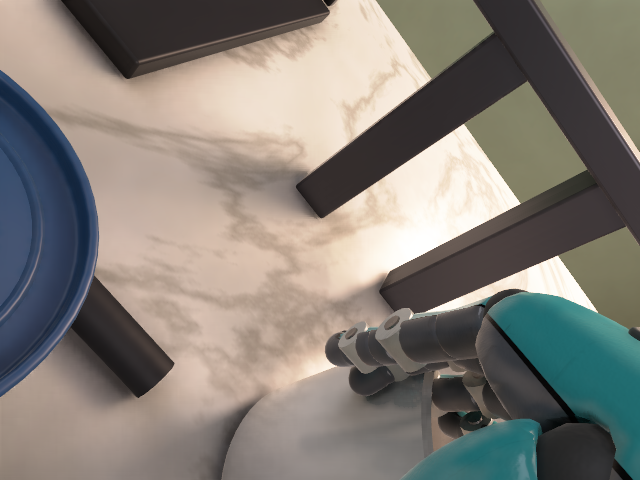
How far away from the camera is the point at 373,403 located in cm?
13.4

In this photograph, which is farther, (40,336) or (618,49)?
(618,49)

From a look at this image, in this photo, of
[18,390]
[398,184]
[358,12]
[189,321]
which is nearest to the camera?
[18,390]

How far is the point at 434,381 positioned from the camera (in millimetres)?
128

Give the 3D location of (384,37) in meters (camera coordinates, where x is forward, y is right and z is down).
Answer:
(0.503, 0.066, -0.208)

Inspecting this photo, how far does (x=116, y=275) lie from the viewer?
0.181 metres

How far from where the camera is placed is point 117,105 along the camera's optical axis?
0.217 m

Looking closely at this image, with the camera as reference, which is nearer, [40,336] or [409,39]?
[40,336]

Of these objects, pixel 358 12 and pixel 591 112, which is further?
pixel 358 12

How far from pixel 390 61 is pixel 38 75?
0.359m

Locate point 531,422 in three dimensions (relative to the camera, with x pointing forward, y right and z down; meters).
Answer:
(0.057, 0.025, 0.021)

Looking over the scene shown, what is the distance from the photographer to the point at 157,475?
0.160 meters

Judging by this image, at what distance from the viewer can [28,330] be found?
2.87 inches

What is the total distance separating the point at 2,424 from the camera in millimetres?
137

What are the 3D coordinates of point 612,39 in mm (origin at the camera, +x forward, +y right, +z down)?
(1298, 777, -533)

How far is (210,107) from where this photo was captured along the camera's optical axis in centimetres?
26.1

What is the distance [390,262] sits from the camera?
318mm

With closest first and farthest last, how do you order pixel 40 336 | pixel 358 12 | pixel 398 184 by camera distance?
pixel 40 336 → pixel 398 184 → pixel 358 12

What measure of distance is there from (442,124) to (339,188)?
0.218 feet

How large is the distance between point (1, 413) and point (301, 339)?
0.124m

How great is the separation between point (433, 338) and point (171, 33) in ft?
0.706

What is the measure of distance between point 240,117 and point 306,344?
0.132 metres

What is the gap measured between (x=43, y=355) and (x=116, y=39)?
0.190 m
